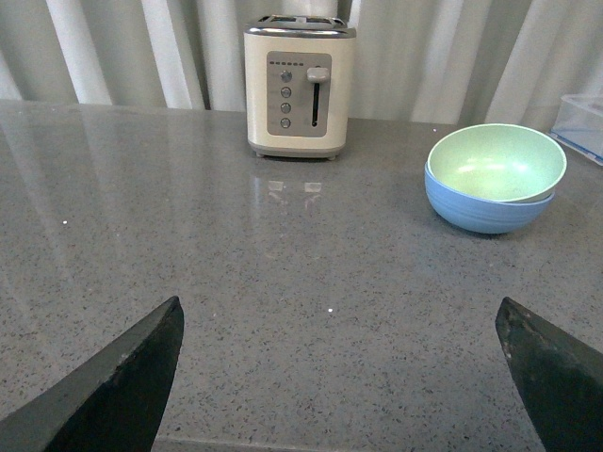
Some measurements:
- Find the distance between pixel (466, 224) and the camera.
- The camera is 40.4 cm from pixel (466, 224).
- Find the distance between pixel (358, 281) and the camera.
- The camera is 34.5 cm from pixel (358, 281).
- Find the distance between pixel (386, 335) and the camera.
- The camera is 28.7 cm from pixel (386, 335).
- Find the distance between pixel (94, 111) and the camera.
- The camera is 75.9 cm from pixel (94, 111).
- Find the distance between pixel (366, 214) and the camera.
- The camera is 45.0 cm from pixel (366, 214).
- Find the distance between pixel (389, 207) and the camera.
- The camera is 46.6 cm from pixel (389, 207).
